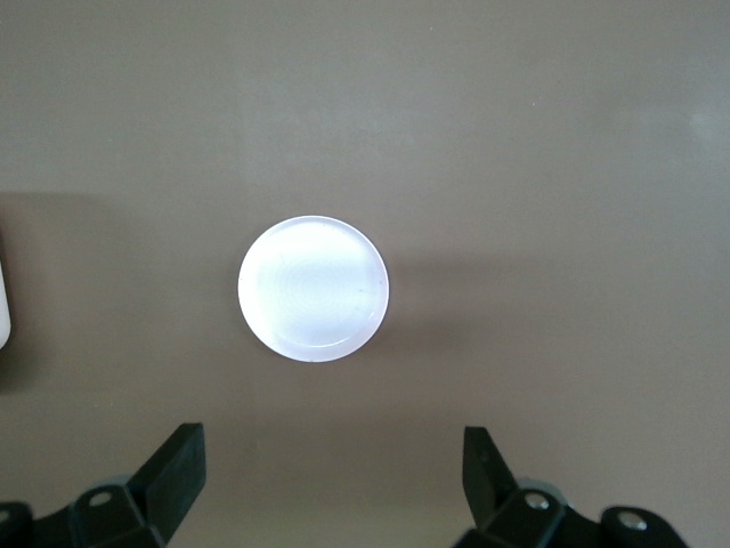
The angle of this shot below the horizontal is 79°.
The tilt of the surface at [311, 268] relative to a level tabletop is 1°.
